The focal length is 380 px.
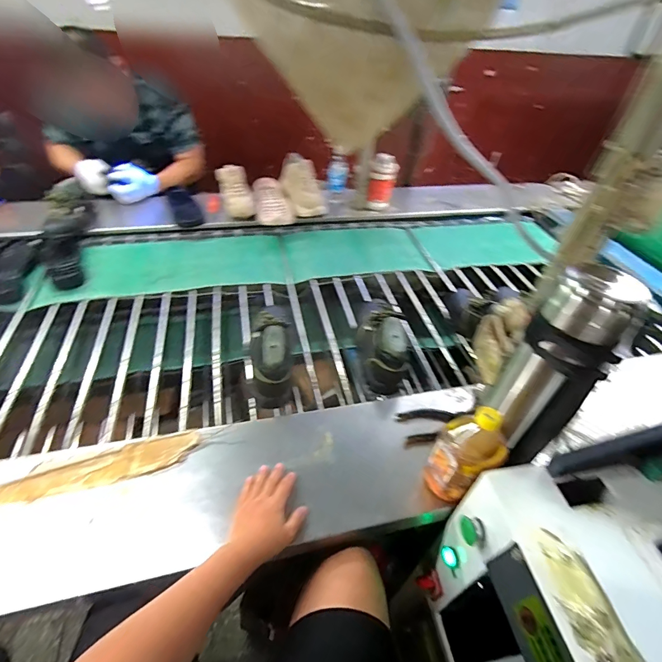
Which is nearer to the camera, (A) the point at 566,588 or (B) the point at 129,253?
(A) the point at 566,588

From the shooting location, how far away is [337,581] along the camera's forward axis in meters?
0.582

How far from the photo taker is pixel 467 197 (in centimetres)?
185.6

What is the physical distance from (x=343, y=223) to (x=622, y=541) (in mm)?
1310

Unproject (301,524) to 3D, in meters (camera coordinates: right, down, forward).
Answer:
(-0.048, 0.308, 0.601)

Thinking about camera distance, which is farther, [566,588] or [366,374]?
[366,374]

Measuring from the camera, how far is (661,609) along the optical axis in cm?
43.9

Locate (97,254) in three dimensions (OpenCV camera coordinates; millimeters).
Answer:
(-780, -254, 1258)

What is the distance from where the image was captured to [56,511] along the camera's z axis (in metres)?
0.622

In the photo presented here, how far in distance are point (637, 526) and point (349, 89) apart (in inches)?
25.36

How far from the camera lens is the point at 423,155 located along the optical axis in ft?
6.144

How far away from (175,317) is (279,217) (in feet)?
1.782

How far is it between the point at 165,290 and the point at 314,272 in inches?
19.03

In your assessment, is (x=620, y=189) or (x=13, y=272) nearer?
(x=620, y=189)

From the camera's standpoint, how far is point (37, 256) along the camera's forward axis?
49.40 inches

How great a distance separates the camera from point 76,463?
67.7 centimetres

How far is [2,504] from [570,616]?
0.848 metres

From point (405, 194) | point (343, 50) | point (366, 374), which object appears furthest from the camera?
point (405, 194)

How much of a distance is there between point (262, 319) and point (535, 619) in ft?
2.252

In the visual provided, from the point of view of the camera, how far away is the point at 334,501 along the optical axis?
64.5 cm

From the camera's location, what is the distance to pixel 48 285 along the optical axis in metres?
1.144

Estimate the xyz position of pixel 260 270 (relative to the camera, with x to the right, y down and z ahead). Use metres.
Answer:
(-0.236, -0.204, 1.268)

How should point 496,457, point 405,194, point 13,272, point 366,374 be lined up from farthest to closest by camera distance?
point 405,194 → point 13,272 → point 366,374 → point 496,457
